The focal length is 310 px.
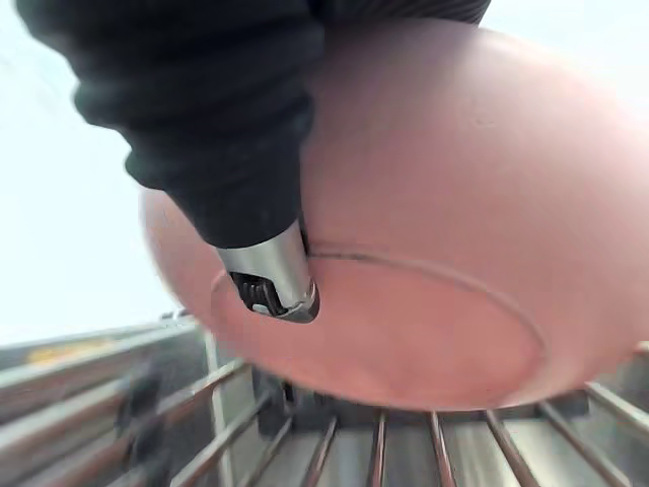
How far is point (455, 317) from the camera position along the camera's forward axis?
0.245 feet

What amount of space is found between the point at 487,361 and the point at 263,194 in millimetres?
77

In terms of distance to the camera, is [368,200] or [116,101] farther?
[368,200]

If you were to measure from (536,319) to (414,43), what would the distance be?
0.064m

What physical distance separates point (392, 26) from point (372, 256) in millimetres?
42

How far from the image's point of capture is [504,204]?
2.32 inches

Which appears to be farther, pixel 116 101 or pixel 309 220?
pixel 309 220

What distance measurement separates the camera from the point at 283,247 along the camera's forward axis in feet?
0.198

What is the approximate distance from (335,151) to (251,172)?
1.9cm

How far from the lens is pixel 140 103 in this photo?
0.038 metres

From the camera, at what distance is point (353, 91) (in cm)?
5.6

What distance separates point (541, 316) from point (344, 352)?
5.5 centimetres

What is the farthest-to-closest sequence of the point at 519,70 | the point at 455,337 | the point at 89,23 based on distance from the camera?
1. the point at 455,337
2. the point at 519,70
3. the point at 89,23

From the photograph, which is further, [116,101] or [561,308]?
[561,308]

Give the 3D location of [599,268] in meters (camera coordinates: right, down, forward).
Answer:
(0.058, 0.002, 0.062)

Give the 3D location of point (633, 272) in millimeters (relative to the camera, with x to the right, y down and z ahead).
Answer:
(65, 3, 62)

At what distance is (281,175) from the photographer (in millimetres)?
51

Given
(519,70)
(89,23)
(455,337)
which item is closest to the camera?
(89,23)

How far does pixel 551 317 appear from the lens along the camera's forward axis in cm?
6.9

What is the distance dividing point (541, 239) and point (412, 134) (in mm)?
33

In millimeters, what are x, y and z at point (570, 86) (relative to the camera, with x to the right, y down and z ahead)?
(45, -30, 53)

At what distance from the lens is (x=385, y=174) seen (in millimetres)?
60

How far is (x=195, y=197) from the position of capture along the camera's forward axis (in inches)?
1.95
